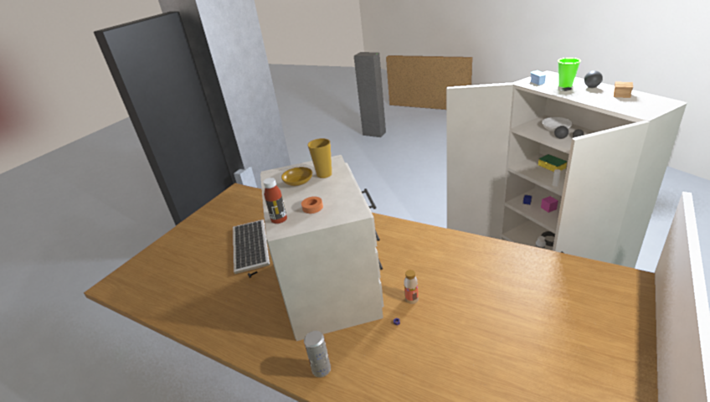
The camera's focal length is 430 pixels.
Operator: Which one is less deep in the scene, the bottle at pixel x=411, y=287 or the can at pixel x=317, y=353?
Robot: The can.
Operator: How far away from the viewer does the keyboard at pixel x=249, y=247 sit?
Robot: 1.67 m.
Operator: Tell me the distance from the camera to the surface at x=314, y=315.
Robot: 1.24 m.
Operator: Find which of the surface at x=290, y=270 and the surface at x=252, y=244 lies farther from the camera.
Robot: The surface at x=252, y=244.
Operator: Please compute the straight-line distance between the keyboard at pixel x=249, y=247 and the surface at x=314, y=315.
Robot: 0.55 m.
